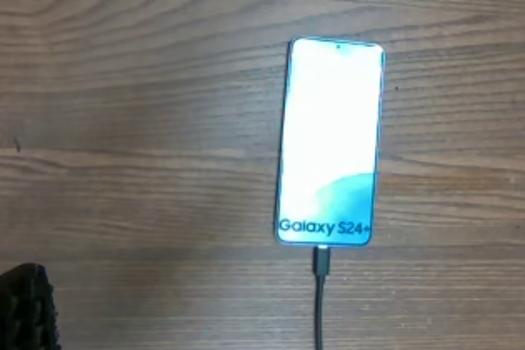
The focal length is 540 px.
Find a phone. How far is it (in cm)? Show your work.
Pixel: (332, 117)
Opposite edges: (322, 244), (337, 41)
Apparent size = sqrt((337 - 322)^2 + (244 - 41)^2) = 204 px
Real size: about 15.6 cm
Distance = focal length * real size / apparent size = 540 * 15.6 / 204 = 41.3 cm
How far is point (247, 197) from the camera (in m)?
0.411
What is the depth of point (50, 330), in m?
0.098
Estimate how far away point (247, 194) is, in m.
0.411
